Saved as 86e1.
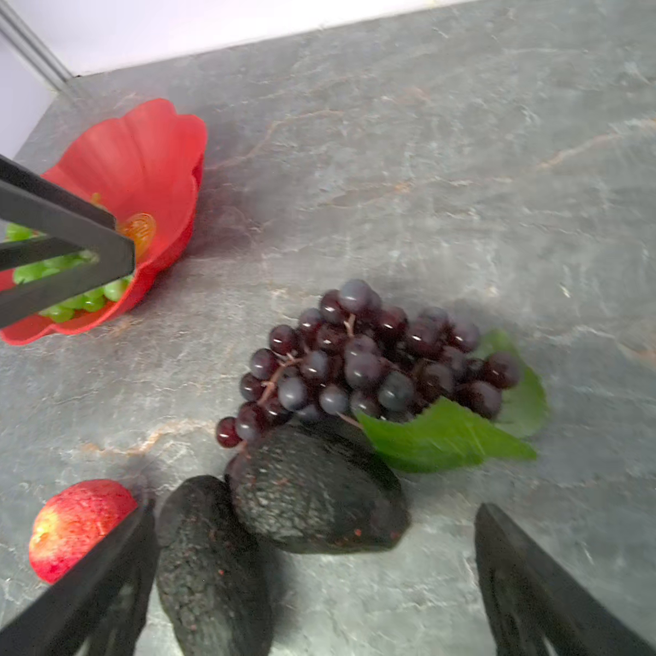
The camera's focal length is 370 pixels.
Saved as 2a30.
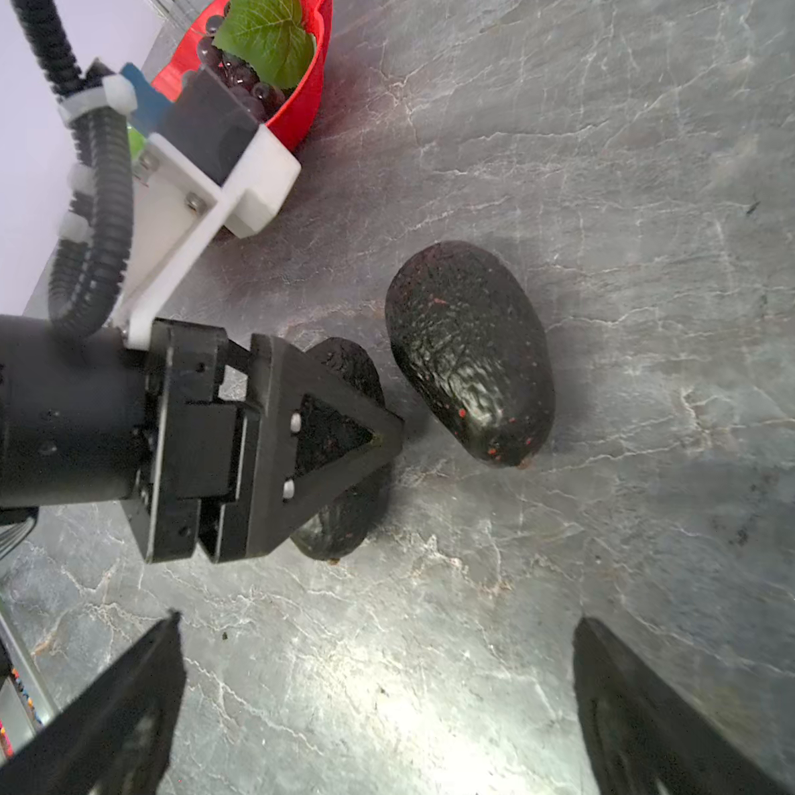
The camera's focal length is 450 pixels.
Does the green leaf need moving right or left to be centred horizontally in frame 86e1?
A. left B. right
A. left

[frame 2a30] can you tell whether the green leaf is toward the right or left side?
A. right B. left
B. left

